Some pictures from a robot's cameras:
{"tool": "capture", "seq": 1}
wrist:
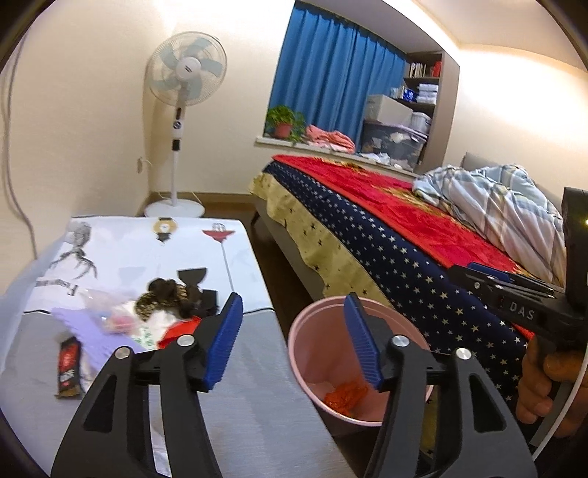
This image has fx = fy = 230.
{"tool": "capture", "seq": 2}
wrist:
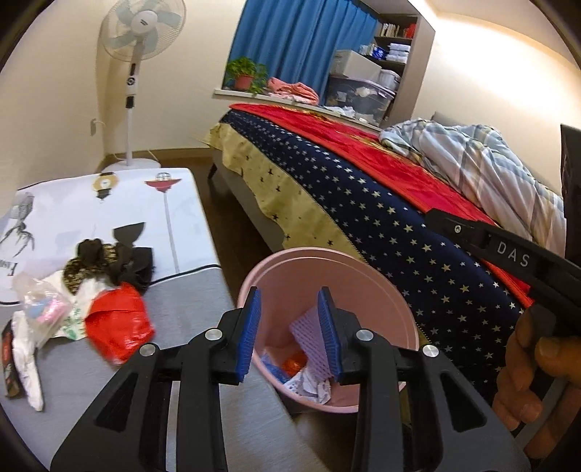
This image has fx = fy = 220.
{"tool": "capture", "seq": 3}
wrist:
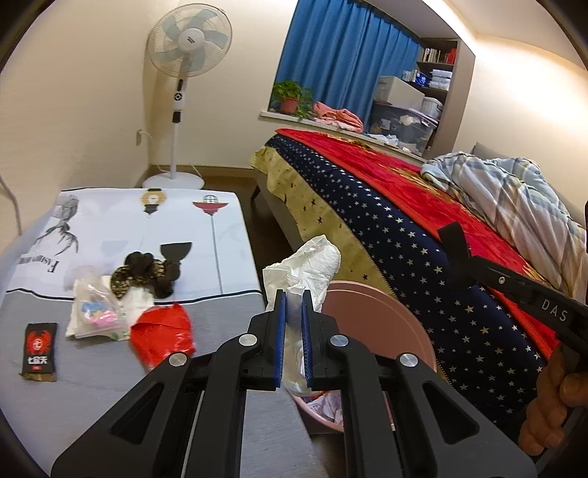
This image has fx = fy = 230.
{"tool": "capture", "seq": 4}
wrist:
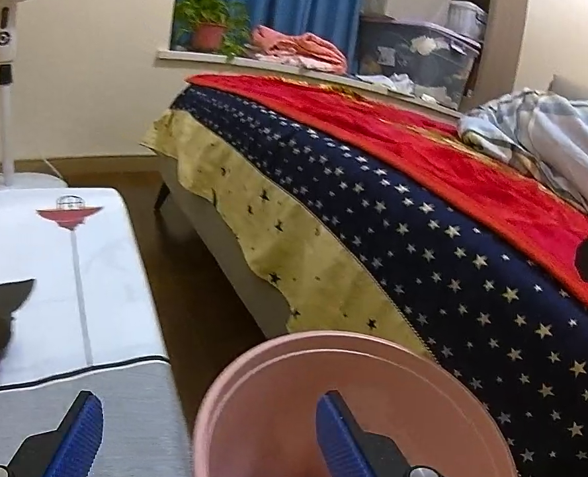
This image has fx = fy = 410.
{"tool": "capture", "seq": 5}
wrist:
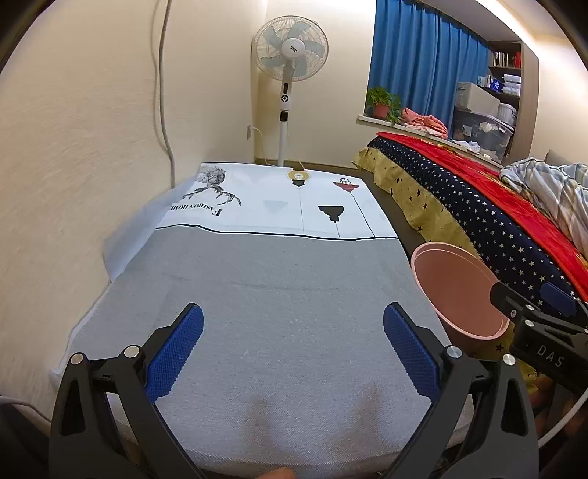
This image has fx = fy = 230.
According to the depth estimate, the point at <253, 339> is twenty-three centimetres from the camera.
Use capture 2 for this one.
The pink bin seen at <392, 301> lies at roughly thirty-two centimetres from the camera.
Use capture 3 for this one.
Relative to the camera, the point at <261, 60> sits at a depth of one hundred eleven centimetres.
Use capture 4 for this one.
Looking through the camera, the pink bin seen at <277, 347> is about thirty-one centimetres away.
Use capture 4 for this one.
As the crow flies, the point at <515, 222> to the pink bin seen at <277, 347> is twenty-five centimetres.
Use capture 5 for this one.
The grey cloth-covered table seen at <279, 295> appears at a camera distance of twenty-eight centimetres.
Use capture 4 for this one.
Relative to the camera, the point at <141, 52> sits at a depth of one hundred thirty-two centimetres.
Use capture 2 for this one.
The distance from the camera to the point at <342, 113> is one hundred eighty-three centimetres.
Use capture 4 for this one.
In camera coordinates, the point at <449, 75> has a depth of two hundred fifteen centimetres.
